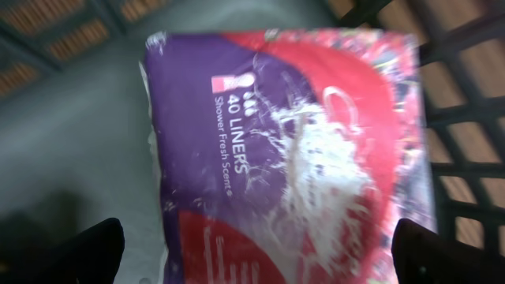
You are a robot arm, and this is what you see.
- wrist-cam gripper alignment to the basket at pixel column 461, row 50 (mm; use signs: + is right and down): [95, -59]
- jaw tips to the basket at pixel column 461, row 50 forward along the gripper's pointing direction (mm): 51
